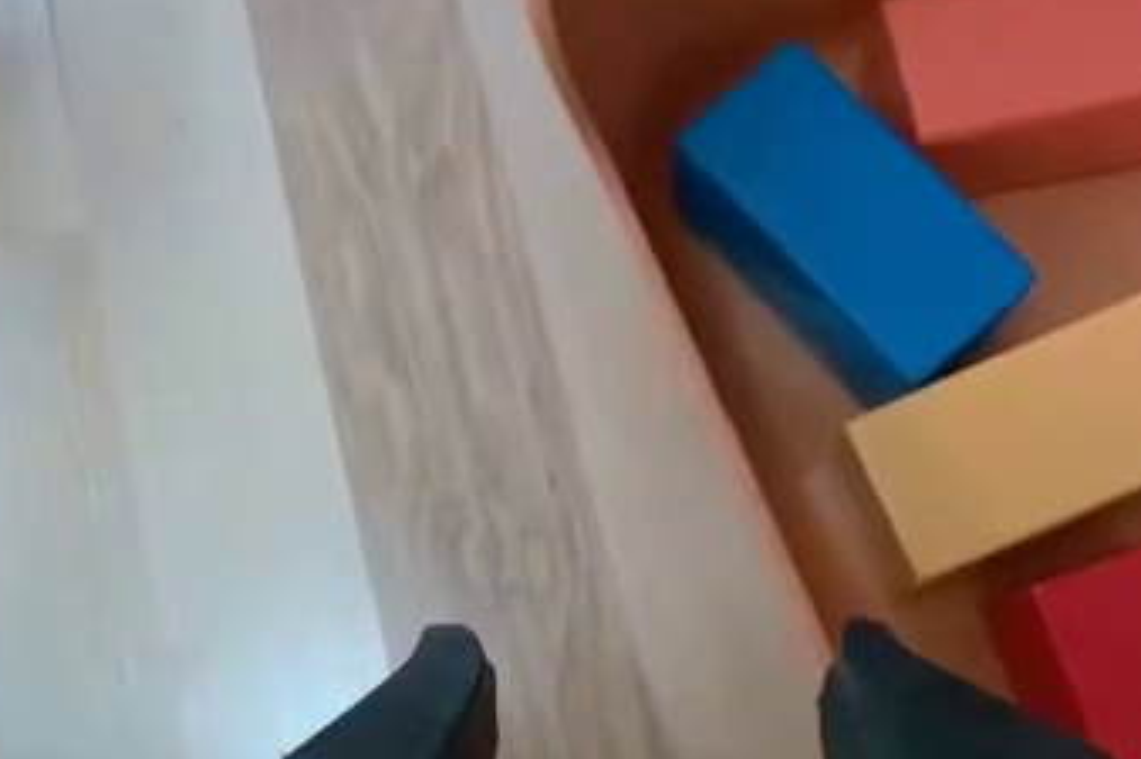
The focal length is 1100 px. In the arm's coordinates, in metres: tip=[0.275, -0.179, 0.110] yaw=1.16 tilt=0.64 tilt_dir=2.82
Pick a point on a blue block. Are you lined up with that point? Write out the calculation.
Blue block: at (818, 200)
Spot straight below the gripper: (646, 746)
Gap right in the picture ≈ 0.032 m
Gap up in the picture ≈ 0.088 m
Picture right, in the arm's axes = (cos(yaw), sin(yaw)) = (cos(1.16), sin(1.16)) = (0.399, 0.917)
Picture up, in the arm's axes = (-sin(yaw), cos(yaw)) = (-0.917, 0.399)
Move = gap right · picture right + gap up · picture up = 0.032 · (0.399, 0.917) + 0.088 · (-0.917, 0.399) = (-0.068, 0.064) m
Goal = tip + move = (0.275, -0.179) + (-0.068, 0.064) = (0.207, -0.115) m
Distance to move = √((-0.068)² + 0.064²) = 0.093 m
Lined up (within 0.02 m)? 0.093 ≥ 0.02, so no
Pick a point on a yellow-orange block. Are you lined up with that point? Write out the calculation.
Yellow-orange block: at (1071, 419)
Spot straight below the gripper: (646, 746)
Gap right in the picture ≈ 0.069 m
Gap up in the picture ≈ 0.047 m
Picture right, in the arm's axes = (cos(yaw), sin(yaw)) = (cos(1.16), sin(1.16)) = (0.399, 0.917)
Picture up, in the arm's axes = (-sin(yaw), cos(yaw)) = (-0.917, 0.399)
Move = gap right · picture right + gap up · picture up = 0.069 · (0.399, 0.917) + 0.047 · (-0.917, 0.399) = (-0.016, 0.082) m
Goal = tip + move = (0.275, -0.179) + (-0.016, 0.082) = (0.259, -0.097) m
Distance to move = √((-0.016)² + 0.082²) = 0.084 m
Lined up (within 0.02 m)? 0.084 ≥ 0.02, so no
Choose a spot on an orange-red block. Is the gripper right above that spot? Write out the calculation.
Orange-red block: at (1078, 62)
Spot straight below the gripper: (646, 746)
Gap right in the picture ≈ 0.077 m
Gap up in the picture ≈ 0.111 m
Picture right, in the arm's axes = (cos(yaw), sin(yaw)) = (cos(1.16), sin(1.16)) = (0.399, 0.917)
Picture up, in the arm's axes = (-sin(yaw), cos(yaw)) = (-0.917, 0.399)
Move = gap right · picture right + gap up · picture up = 0.077 · (0.399, 0.917) + 0.111 · (-0.917, 0.399) = (-0.071, 0.115) m
Goal = tip + move = (0.275, -0.179) + (-0.071, 0.115) = (0.204, -0.064) m
Distance to move = √((-0.071)² + 0.115²) = 0.135 m
Lined up (within 0.02 m)? 0.135 ≥ 0.02, so no
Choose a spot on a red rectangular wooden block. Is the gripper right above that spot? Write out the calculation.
Red rectangular wooden block: at (1119, 635)
Spot straight below the gripper: (646, 746)
Gap right in the picture ≈ 0.073 m
Gap up in the picture ≈ 0.013 m
Picture right, in the arm's axes = (cos(yaw), sin(yaw)) = (cos(1.16), sin(1.16)) = (0.399, 0.917)
Picture up, in the arm's axes = (-sin(yaw), cos(yaw)) = (-0.917, 0.399)
Move = gap right · picture right + gap up · picture up = 0.073 · (0.399, 0.917) + 0.013 · (-0.917, 0.399) = (0.017, 0.072) m
Goal = tip + move = (0.275, -0.179) + (0.017, 0.072) = (0.292, -0.107) m
Distance to move = √(0.017² + 0.072²) = 0.074 m
Lined up (within 0.02 m)? 0.074 ≥ 0.02, so no
